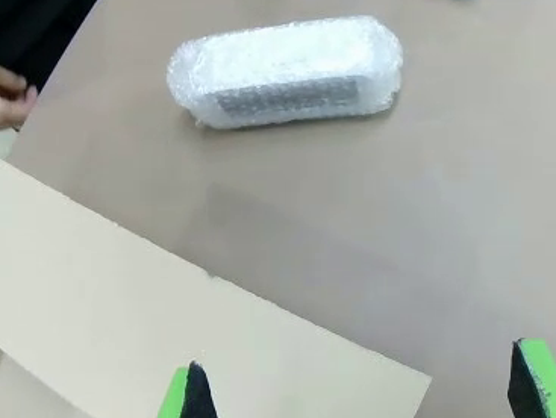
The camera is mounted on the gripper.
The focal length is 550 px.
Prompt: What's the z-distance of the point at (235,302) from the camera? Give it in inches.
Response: approx. 12.4 inches

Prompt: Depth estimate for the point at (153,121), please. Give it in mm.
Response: approx. 493 millimetres

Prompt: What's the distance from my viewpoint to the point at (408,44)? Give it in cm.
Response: approx. 45.9 centimetres

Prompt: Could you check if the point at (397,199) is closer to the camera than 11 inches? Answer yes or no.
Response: no

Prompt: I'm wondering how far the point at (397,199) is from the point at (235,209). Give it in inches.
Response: approx. 5.2 inches

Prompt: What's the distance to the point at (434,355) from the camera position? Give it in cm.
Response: approx. 39.1 centimetres

